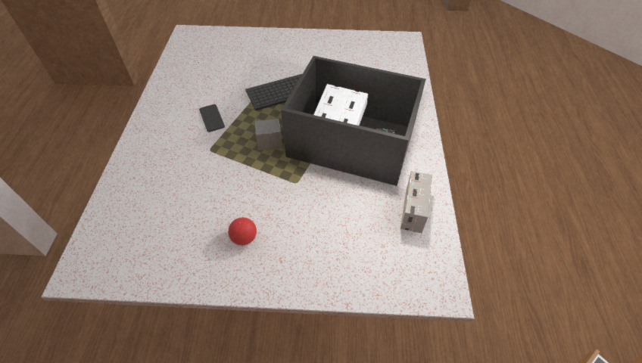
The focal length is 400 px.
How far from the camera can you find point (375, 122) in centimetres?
151.9

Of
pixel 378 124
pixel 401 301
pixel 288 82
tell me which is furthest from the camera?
pixel 288 82

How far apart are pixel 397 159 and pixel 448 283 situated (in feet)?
1.294

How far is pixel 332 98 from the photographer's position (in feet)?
4.448

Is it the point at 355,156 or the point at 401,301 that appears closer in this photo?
the point at 401,301

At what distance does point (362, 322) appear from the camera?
1762mm

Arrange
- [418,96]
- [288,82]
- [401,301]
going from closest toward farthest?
[401,301] < [418,96] < [288,82]

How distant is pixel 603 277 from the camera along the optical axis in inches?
74.58

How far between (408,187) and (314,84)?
1.771 feet

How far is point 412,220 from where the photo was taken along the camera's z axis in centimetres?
118.7

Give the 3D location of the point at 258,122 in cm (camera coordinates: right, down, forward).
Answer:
(-22.0, -20.9, 141.2)

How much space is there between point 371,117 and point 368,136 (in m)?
0.348

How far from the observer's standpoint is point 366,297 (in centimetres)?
110.3

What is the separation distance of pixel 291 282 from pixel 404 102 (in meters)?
0.745

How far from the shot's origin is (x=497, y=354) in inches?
66.18

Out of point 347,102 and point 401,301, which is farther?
point 347,102

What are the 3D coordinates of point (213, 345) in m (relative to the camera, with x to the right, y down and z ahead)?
(-0.458, 0.696, 1.702)

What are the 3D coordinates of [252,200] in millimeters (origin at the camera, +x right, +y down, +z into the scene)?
(-223, 63, 1303)

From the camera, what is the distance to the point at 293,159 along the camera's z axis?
140.9 centimetres

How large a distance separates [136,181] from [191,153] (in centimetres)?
20.5

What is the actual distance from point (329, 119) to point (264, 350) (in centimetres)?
105.0

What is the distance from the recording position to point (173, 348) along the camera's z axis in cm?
169.4
